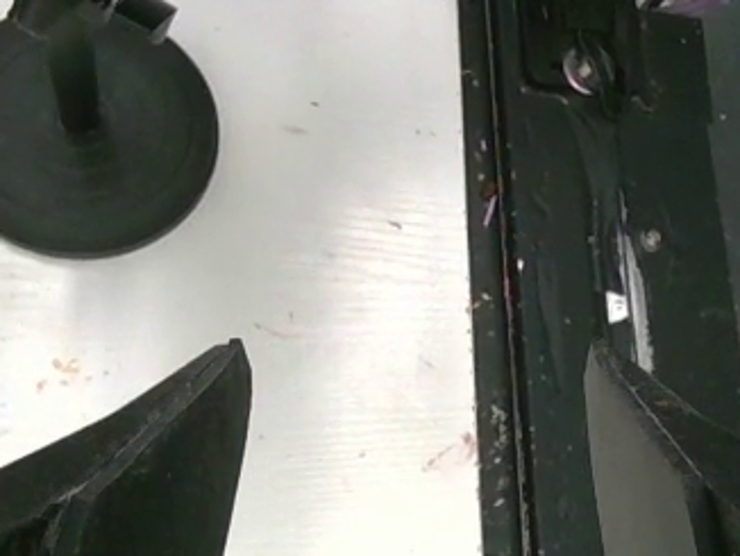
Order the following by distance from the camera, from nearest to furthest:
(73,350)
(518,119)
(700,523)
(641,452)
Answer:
(700,523) → (641,452) → (73,350) → (518,119)

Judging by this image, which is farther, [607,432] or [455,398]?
[455,398]

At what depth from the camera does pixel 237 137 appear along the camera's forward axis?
0.421m

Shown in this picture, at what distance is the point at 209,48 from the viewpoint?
0.428 metres

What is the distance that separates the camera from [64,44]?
13.26 inches

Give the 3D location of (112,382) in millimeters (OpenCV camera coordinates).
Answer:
(-106, 43, 383)

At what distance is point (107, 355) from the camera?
38.5cm

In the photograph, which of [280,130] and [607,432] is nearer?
[607,432]

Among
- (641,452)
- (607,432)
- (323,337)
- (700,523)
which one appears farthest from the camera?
(323,337)

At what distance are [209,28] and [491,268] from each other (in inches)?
7.01

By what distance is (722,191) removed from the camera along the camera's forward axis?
1.559ft

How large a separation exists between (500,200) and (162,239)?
165 millimetres

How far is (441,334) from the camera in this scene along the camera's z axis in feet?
1.381

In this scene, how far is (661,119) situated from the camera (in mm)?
476

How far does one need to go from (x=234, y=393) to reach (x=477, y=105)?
341mm

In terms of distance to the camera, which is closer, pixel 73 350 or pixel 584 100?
pixel 73 350

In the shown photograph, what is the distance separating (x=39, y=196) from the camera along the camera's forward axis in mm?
386

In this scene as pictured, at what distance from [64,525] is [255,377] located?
0.315 meters

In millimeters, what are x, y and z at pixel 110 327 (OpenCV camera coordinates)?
(-109, 21, 388)

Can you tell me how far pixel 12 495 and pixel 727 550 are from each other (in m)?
0.067

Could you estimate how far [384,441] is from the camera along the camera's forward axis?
403 mm

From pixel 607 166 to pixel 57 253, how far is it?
0.272m

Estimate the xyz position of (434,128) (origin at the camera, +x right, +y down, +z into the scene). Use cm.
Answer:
(3.3, -7.6, 44.6)
